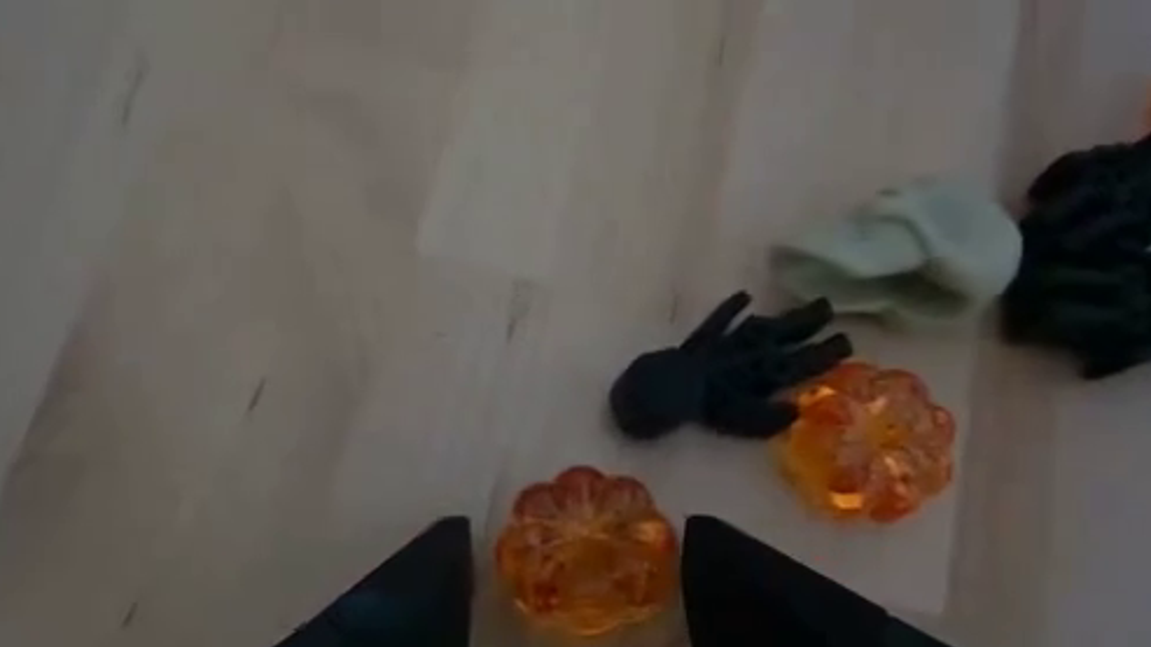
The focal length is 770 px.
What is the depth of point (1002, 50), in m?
0.132
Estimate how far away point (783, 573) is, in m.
0.086
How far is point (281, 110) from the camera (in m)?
0.121
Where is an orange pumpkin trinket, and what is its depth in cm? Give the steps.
Location: (584, 550)
Endpoints: (502, 586), (667, 520)
Span in the image = √((667 - 502)² + (586 - 520)²) = 178 px
Physical span ≈ 2.3 cm
Depth = focal length · physical span / span in the image = 770 · 2.3 / 178 = 9.9 cm
